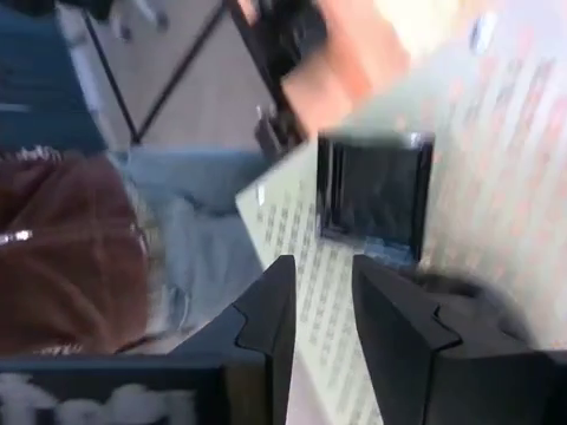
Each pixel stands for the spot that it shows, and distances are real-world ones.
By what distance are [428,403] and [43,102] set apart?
9.518 feet

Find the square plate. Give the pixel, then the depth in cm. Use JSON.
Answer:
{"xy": [375, 189], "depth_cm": 20.4}

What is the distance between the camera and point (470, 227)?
0.187 m

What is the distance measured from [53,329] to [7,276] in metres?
0.080

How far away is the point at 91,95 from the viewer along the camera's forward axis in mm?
2588

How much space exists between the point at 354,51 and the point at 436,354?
1.205 ft

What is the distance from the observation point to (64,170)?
1.949 feet

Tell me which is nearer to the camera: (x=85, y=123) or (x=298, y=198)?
(x=298, y=198)

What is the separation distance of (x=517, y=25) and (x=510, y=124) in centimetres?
4.1

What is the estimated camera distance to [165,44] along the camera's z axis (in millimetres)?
1958

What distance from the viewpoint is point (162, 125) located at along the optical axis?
2105mm

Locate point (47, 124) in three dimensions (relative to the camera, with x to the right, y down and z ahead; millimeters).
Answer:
(-1445, -540, 2394)

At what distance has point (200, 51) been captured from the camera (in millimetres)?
1784

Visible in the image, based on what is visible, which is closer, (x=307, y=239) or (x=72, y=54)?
(x=307, y=239)

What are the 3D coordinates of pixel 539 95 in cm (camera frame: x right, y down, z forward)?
(10.8, -5.0, 15.8)

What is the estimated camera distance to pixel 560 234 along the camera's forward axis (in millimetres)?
161

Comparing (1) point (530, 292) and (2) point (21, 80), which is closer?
(1) point (530, 292)

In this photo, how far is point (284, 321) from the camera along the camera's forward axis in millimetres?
73
